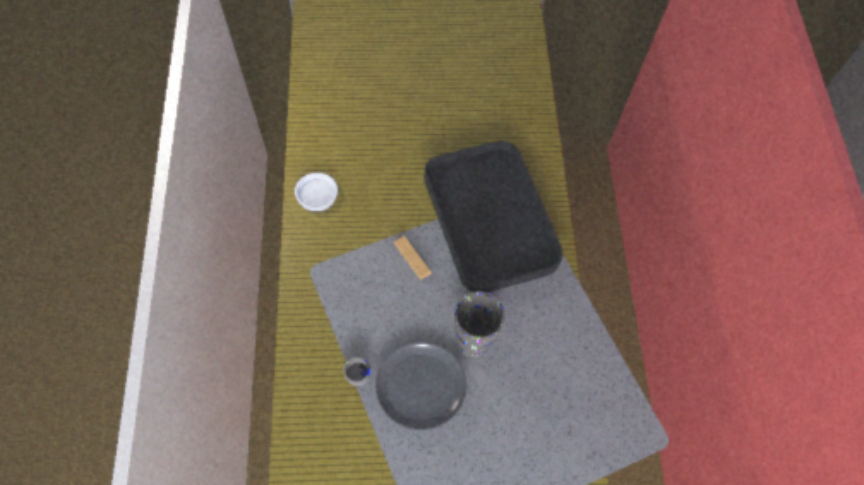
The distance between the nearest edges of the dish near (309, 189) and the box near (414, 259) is 143 mm.
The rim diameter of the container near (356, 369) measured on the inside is 40 mm.
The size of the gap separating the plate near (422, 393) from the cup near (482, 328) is 17 mm.
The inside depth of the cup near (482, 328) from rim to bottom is 115 mm.
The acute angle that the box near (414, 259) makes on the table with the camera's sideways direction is 56 degrees.
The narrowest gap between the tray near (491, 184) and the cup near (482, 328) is 59 mm.
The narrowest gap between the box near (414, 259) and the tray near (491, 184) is 47 mm.
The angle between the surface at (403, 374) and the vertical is 90 degrees.
